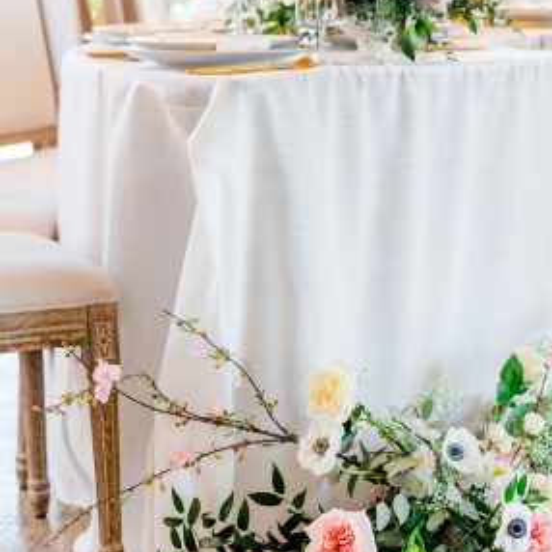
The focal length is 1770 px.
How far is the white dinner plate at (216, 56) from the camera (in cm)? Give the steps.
Endpoints: (127, 52), (305, 54)
Actual span ≈ 28.7 cm
Span in pixels = sqrt((305 - 127)^2 + (54 - 52)^2) = 178 px
Depth = focal length * actual span / span in pixels = 1770 * 28.7 / 178 = 285.4 cm
